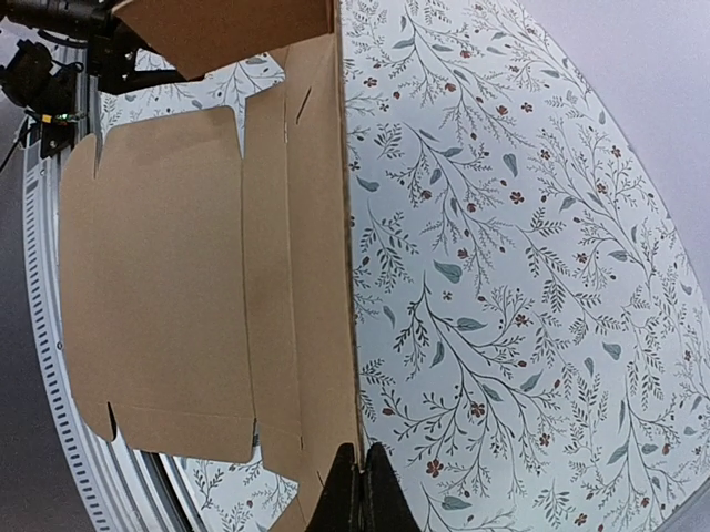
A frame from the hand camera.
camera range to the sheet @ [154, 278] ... 336 mm.
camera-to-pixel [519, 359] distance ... 370 mm.
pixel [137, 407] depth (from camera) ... 346 mm.
